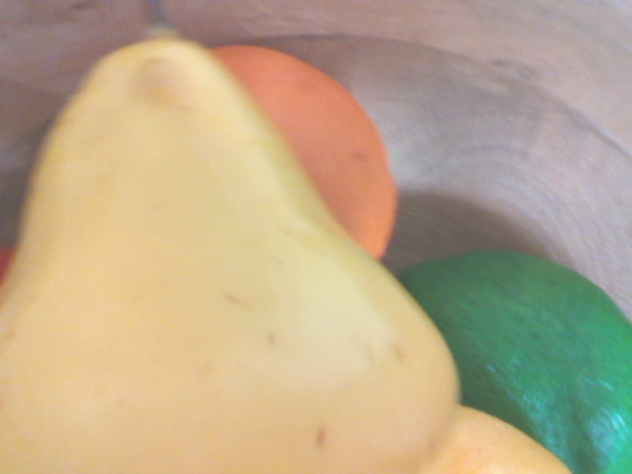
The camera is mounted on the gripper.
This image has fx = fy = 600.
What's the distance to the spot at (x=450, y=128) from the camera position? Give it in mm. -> 194 millimeters
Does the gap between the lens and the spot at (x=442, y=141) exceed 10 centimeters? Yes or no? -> yes
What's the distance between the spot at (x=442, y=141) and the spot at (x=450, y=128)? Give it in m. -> 0.005 meters
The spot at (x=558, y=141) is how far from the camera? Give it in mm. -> 192 millimeters
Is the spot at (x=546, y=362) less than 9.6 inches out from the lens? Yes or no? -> yes
